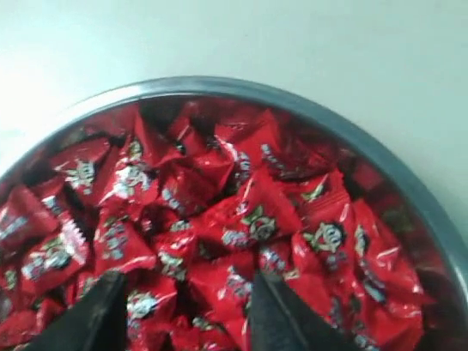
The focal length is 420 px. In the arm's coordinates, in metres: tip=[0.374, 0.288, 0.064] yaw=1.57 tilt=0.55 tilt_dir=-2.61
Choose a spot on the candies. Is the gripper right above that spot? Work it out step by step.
Candies: pixel (249, 220)
Going straight down, the gripper lands at: (222, 284)
Error right in the picture ≈ 0.009 m
Error up in the picture ≈ 0.025 m
Picture right, in the arm's axes = (cos(yaw), sin(yaw)) = (cos(1.57), sin(1.57)) = (0.001, 1.000)
Picture up, in the arm's axes = (-sin(yaw), cos(yaw)) = (-1.000, 0.001)
Move = error right × picture right + error up × picture up = 0.009 × (0.001, 1.000) + 0.025 × (-1.000, 0.001) = (-0.025, 0.009) m
New position = tip + move = (0.374, 0.288) + (-0.025, 0.009) = (0.349, 0.297) m
Distance to move = √((-0.025)² + 0.009²) = 0.027 m
Lined up (within 0.02 m)? 0.027 ≥ 0.02, so no
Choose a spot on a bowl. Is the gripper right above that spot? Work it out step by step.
Bowl: pixel (202, 85)
Going straight down, the gripper lands at: (222, 284)
Error right in the picture ≈ -0.010 m
Error up in the picture ≈ 0.081 m
Picture right, in the arm's axes = (cos(yaw), sin(yaw)) = (cos(1.57), sin(1.57)) = (0.001, 1.000)
Picture up, in the arm's axes = (-sin(yaw), cos(yaw)) = (-1.000, 0.001)
Move = error right × picture right + error up × picture up = -0.010 × (0.001, 1.000) + 0.081 × (-1.000, 0.001) = (-0.081, -0.010) m
New position = tip + move = (0.374, 0.288) + (-0.081, -0.010) = (0.293, 0.278) m
Distance to move = √((-0.081)² + (-0.010)²) = 0.082 m
Lined up (within 0.02 m)? 0.082 ≥ 0.02, so no
